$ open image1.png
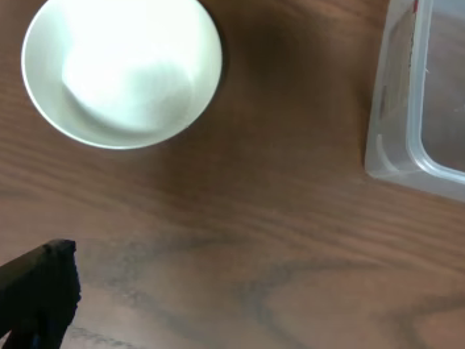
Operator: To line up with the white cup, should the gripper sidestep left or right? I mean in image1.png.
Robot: left
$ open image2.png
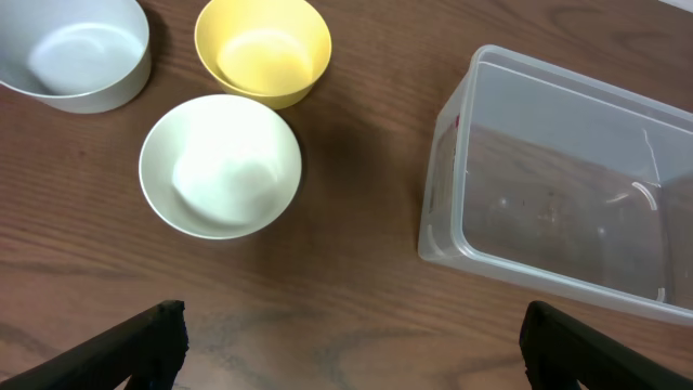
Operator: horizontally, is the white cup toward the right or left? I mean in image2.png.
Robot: left
